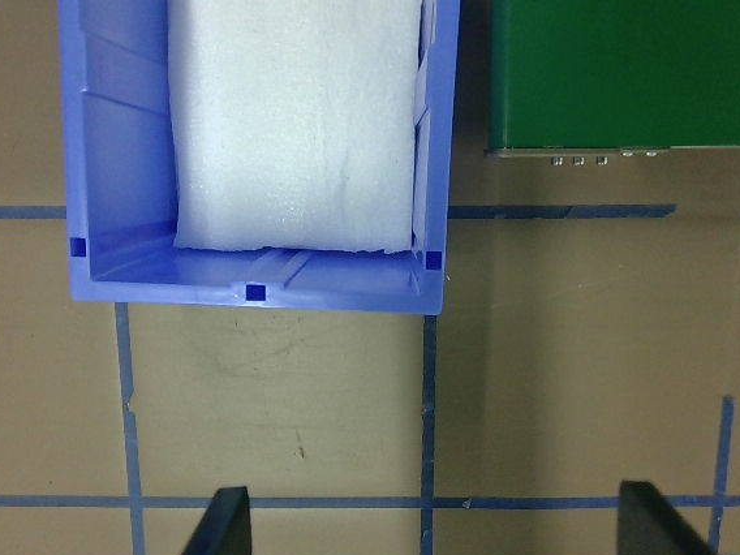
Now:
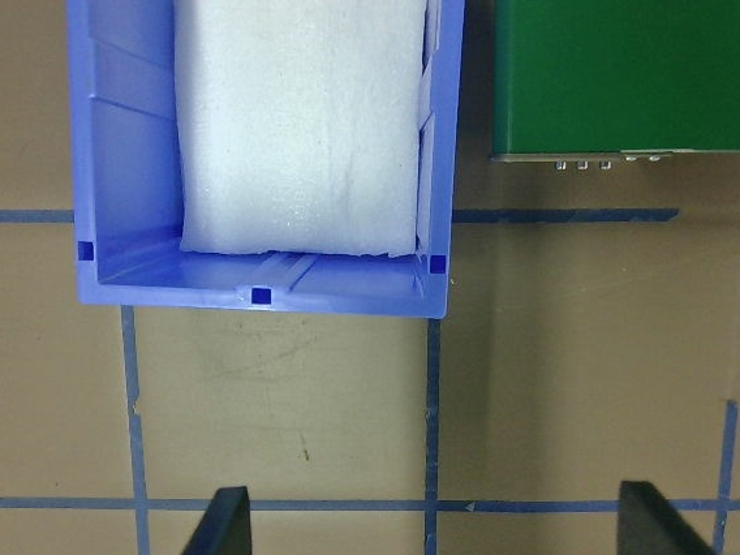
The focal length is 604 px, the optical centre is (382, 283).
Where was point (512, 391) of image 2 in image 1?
[509, 388]
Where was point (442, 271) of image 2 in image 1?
[438, 267]
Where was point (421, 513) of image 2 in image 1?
[417, 511]
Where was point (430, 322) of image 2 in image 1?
[426, 319]
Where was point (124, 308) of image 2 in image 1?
[118, 304]
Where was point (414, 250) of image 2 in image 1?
[410, 247]
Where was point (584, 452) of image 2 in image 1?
[580, 449]
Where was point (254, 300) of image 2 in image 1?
[249, 296]
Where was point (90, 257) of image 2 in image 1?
[82, 253]
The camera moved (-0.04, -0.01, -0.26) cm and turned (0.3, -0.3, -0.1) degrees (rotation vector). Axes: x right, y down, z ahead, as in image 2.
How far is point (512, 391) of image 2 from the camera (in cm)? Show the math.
Same point in image 1: (509, 388)
Lens distortion: small
With the camera's turn undone = (509, 388) rotated by (-0.3, 0.3, 0.1) degrees = (512, 392)
Disparity in y = 392 − 391 = 1 px, too small to triangulate
Depth by eye ≈ 48.1 cm
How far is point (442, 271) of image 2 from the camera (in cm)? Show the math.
Same point in image 1: (438, 267)
Lens distortion: small
With the camera's turn undone = (438, 267) rotated by (-0.3, 0.3, 0.1) degrees = (441, 270)
Disparity in x = 441 − 442 = -1 px, too small to triangulate
Depth by eye ≈ 32.6 cm
